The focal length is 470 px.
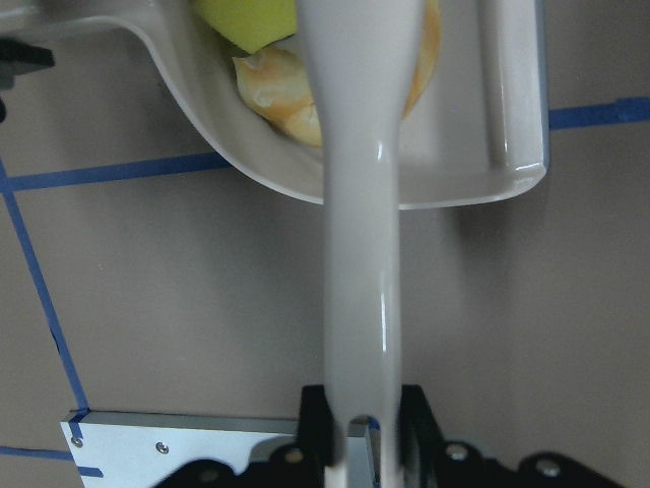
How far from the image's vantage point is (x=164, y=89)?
0.900ft

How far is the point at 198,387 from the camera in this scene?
0.346 m

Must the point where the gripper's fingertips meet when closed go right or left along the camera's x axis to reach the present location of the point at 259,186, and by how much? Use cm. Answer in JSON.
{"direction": "left", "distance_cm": 5.4}

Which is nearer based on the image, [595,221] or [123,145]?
[595,221]

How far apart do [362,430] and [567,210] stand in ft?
0.572

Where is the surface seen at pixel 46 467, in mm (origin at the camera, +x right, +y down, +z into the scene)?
(-255, 202, 417)

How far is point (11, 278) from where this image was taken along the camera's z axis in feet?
1.153

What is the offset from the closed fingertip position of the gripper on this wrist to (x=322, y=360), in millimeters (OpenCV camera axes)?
(-17, 20, 154)

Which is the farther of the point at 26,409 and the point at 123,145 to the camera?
the point at 26,409

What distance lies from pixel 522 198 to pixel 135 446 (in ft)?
1.108

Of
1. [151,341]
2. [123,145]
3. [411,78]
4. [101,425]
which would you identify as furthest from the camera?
[101,425]

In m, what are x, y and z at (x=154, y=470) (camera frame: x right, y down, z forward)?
(-0.141, 0.183, 0.373)

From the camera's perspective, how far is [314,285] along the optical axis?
296 millimetres

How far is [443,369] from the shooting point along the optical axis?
0.296 meters

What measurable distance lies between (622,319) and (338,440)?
7.93 inches

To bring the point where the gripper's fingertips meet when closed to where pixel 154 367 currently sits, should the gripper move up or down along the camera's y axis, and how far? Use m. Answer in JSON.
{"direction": "down", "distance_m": 0.034}

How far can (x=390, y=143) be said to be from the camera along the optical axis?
14.1cm

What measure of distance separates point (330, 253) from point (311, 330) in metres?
0.174

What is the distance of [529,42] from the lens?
224 millimetres

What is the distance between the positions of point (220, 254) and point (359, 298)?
0.596 feet

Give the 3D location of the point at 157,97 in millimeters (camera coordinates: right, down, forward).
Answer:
(-102, -85, 276)

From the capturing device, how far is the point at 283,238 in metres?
0.289

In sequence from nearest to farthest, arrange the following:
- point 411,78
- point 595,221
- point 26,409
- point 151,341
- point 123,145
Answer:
point 411,78 → point 595,221 → point 123,145 → point 151,341 → point 26,409

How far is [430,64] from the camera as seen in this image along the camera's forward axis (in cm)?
23.4

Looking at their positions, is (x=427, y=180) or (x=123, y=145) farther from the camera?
(x=123, y=145)

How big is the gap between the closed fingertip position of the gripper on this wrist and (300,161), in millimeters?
143

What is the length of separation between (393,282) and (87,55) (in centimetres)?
24.5
